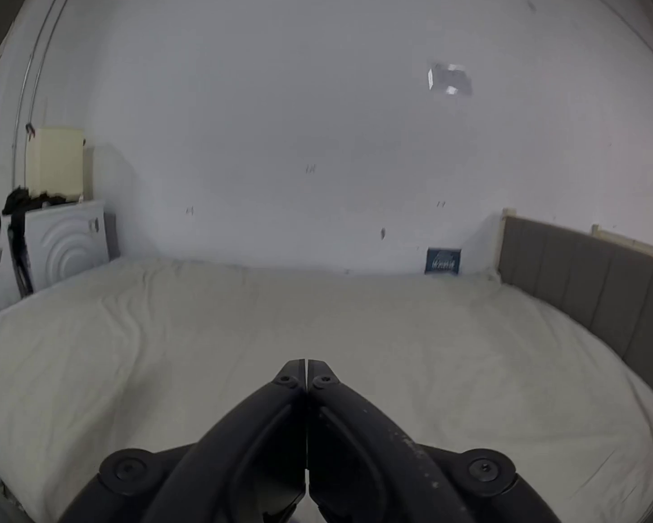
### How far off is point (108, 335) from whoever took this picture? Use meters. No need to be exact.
about 0.48 meters

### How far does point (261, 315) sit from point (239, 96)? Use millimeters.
about 1036 millimeters

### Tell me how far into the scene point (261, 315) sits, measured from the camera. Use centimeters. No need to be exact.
about 70 centimeters

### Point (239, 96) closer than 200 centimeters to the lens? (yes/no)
yes

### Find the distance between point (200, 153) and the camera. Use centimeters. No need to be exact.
about 111 centimeters

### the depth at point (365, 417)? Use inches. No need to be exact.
about 3 inches

